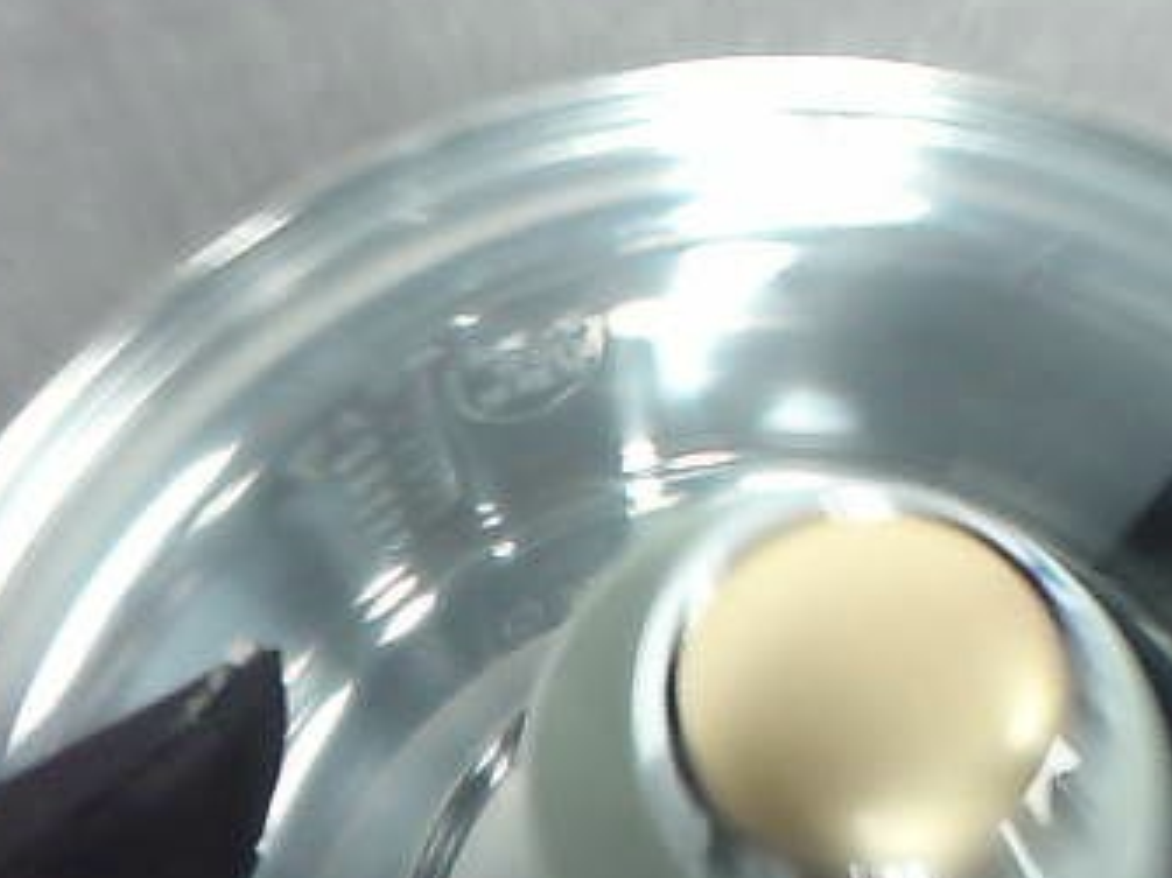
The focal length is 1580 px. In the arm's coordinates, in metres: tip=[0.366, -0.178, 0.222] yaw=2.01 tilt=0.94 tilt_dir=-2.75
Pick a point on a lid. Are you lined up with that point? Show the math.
Lid: at (809, 512)
Where the gripper would land if it went straight down: (803, 771)
Error right in the image ≈ 0.000 m
Error up in the image ≈ 0.025 m
Image right, in the arm's axes = (cos(yaw), sin(yaw)) = (cos(2.01), sin(2.01)) = (-0.425, 0.905)
Image up, in the arm's axes = (-sin(yaw), cos(yaw)) = (-0.905, -0.425)
Move = error right * image right + error up * image up = 0.000 * (-0.425, 0.905) + 0.025 * (-0.905, -0.425) = (-0.023, -0.011) m
Goal = tip + move = (0.366, -0.178) + (-0.023, -0.011) = (0.343, -0.189) m
Length of the move = sqrt((-0.023)^2 + (-0.011)^2) = 0.025 m
Lined up (within 0.02 m)? 0.025 >= 0.02, so no
